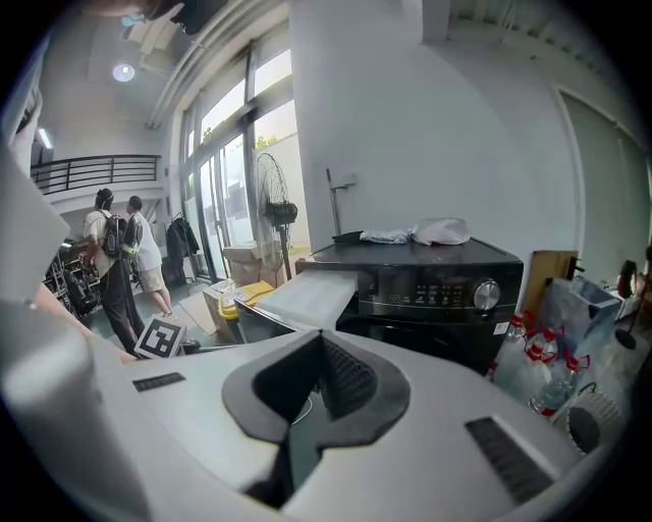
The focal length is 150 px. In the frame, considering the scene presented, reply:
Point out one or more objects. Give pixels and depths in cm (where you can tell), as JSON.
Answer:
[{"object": "control panel", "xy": [437, 290], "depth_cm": 27.4}, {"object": "drawer", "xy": [305, 297]}]

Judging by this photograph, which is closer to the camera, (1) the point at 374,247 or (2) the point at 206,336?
(1) the point at 374,247

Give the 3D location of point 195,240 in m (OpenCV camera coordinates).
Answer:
(-2.636, -0.336, 2.605)

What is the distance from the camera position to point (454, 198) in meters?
0.75

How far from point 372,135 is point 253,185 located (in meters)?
1.53

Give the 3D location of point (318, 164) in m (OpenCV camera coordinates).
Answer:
(-0.041, -0.696, 1.065)

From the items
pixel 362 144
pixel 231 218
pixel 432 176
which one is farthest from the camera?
pixel 231 218

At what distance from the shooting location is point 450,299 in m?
0.26

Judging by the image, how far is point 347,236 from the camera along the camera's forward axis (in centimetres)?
69.8

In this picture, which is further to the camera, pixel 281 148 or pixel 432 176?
pixel 281 148

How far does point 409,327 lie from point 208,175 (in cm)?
333.9

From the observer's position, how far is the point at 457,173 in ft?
2.31

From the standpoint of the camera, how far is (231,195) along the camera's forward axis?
2.02 meters

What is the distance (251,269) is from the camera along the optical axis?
137.8 cm

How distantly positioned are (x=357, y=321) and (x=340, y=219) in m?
0.85

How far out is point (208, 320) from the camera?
4.965 ft

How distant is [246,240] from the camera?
6.902ft

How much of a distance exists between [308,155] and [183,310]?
2607 millimetres
